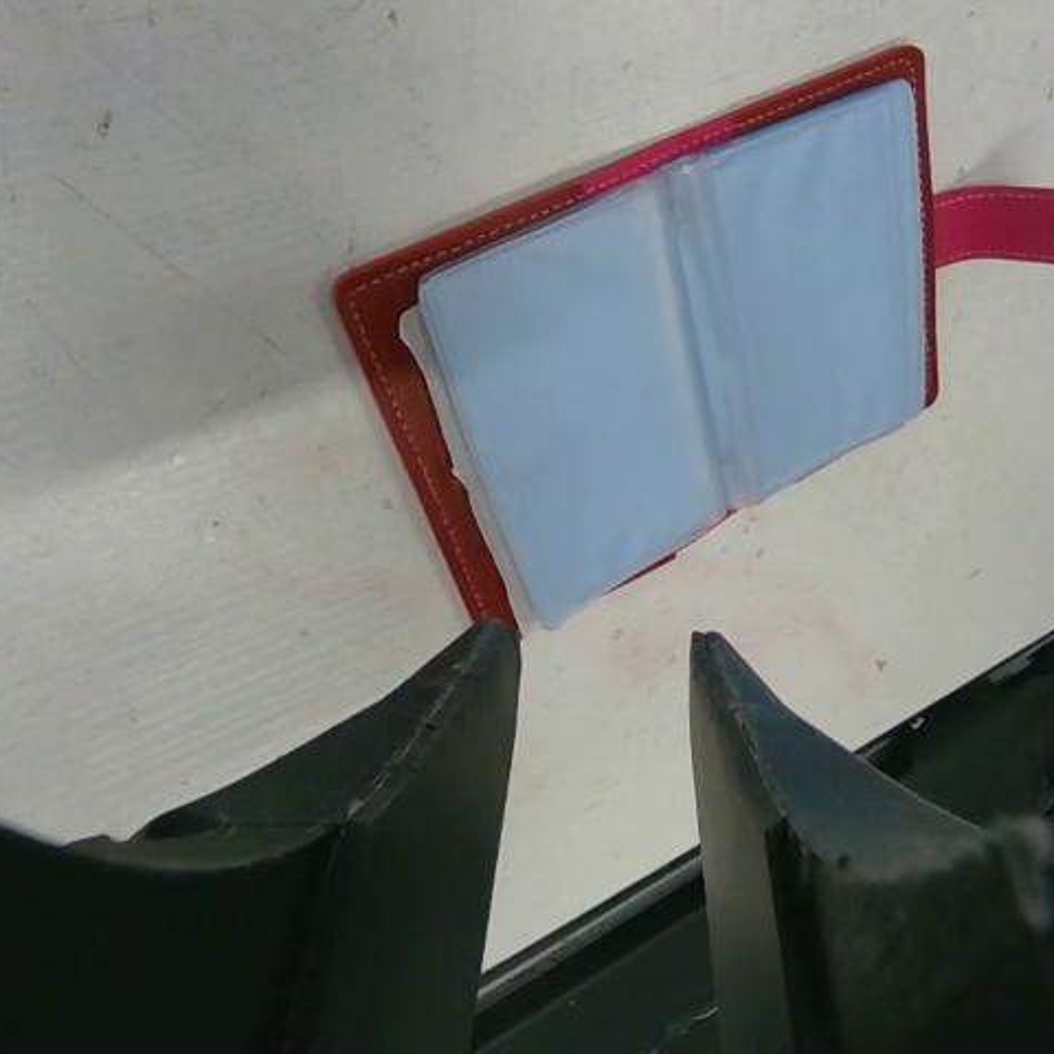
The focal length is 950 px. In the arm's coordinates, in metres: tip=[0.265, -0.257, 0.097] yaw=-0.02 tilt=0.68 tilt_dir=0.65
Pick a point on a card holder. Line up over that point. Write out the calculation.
Card holder: at (679, 312)
Going straight down, the gripper lands at: (409, 464)
Offset right in the picture ≈ 0.068 m
Offset up in the picture ≈ 0.027 m
Picture right, in the arm's axes = (cos(yaw), sin(yaw)) = (cos(-0.02), sin(-0.02)) = (1.000, -0.020)
Picture up, in the arm's axes = (-sin(yaw), cos(yaw)) = (0.020, 1.000)
Move = offset right × picture right + offset up × picture up = 0.068 × (1.000, -0.020) + 0.027 × (0.020, 1.000) = (0.069, 0.026) m
Goal = tip + move = (0.265, -0.257) + (0.069, 0.026) = (0.334, -0.231) m
Length of the move = √(0.069² + 0.026²) = 0.074 m
Already lined up (within 0.02 m)? 0.074 ≥ 0.02, so no
